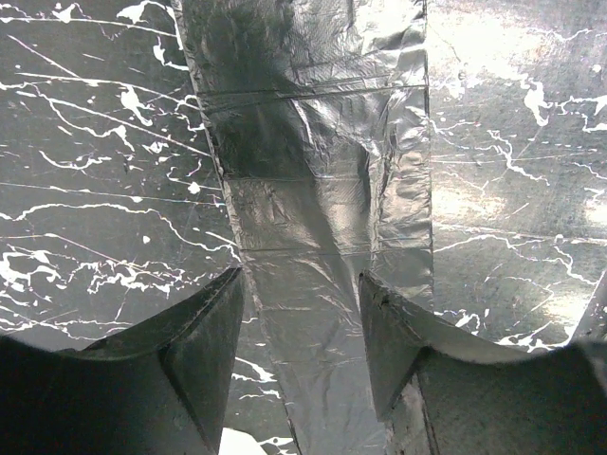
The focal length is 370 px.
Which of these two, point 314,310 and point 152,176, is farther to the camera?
point 314,310

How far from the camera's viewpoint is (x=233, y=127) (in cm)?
20.0

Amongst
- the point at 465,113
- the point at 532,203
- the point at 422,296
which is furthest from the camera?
the point at 422,296

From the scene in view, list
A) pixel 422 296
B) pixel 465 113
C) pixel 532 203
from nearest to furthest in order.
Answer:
pixel 465 113 < pixel 532 203 < pixel 422 296

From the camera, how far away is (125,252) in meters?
0.236

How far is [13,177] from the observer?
217 millimetres

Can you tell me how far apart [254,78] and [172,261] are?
124mm

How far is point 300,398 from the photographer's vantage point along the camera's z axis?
0.287 m

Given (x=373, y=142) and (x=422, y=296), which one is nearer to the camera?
(x=373, y=142)

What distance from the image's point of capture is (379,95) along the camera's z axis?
18.9 centimetres

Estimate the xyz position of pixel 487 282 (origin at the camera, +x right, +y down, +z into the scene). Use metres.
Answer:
(0.118, 0.034, 0.237)

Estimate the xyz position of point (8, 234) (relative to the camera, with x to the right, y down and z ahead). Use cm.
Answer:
(-18.9, 0.2, 23.3)

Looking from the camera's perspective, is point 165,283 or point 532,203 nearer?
point 532,203

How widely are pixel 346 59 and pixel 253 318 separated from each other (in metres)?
0.173

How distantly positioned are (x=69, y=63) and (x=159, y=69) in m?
0.047

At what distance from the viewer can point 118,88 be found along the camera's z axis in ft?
0.633

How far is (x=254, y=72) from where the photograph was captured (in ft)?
0.614

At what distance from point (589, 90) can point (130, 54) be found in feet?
0.766

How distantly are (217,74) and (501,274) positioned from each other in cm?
20.6

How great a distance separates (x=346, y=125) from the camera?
0.642ft

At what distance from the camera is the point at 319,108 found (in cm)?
19.3

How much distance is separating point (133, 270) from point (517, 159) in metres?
0.242

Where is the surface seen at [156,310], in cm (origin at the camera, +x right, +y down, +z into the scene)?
(-10.3, 5.5, 25.5)
